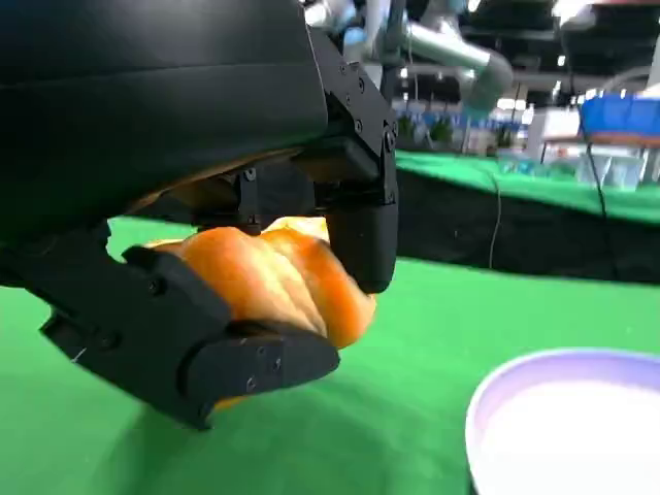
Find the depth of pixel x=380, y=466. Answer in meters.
0.165 m
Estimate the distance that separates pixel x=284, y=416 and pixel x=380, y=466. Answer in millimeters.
51 mm
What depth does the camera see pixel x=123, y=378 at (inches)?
3.1 in
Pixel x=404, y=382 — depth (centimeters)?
22.8 cm
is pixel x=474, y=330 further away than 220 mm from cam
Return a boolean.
true
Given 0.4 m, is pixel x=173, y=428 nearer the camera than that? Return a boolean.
true
